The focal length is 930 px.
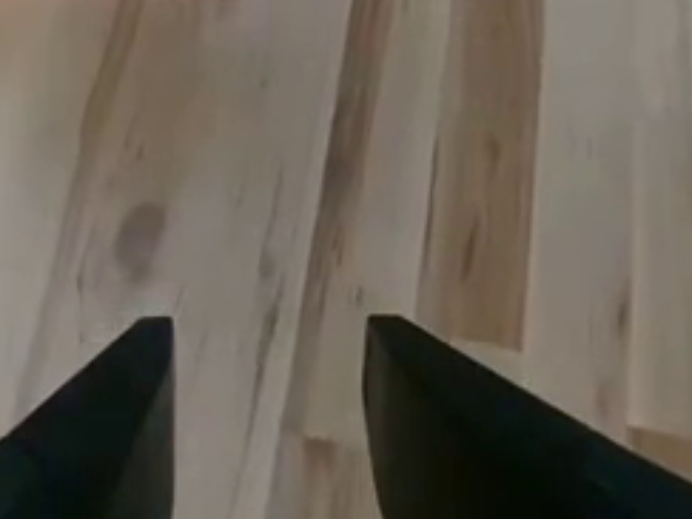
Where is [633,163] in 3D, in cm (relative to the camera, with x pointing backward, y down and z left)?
(-41.7, -4.2, -12.0)

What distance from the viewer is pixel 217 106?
37.3cm

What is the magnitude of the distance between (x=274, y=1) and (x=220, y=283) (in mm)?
131

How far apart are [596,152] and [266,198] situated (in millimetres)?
147

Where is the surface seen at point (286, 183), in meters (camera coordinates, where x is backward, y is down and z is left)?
(-0.370, -0.030, 0.025)

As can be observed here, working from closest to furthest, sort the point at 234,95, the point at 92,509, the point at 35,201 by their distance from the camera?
the point at 92,509, the point at 35,201, the point at 234,95

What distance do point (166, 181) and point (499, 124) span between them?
0.146m

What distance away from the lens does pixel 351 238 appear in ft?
1.215

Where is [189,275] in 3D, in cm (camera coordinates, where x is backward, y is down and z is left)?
(-34.7, 0.6, 6.0)

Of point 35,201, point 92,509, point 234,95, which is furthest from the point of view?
point 234,95

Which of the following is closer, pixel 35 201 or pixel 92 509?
pixel 92 509

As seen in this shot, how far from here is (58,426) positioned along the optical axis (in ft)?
0.240

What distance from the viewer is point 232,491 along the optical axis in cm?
32.7

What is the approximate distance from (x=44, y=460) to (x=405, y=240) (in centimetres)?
31.3

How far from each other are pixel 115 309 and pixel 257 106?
4.10 inches

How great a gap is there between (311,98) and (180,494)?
16.8 centimetres

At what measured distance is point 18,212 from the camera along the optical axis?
0.336 meters

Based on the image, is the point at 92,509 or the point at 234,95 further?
the point at 234,95

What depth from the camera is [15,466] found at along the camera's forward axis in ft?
0.217

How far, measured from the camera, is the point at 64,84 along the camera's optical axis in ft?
1.174

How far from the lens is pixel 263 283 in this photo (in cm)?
35.4

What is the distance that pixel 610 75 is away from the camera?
429 mm
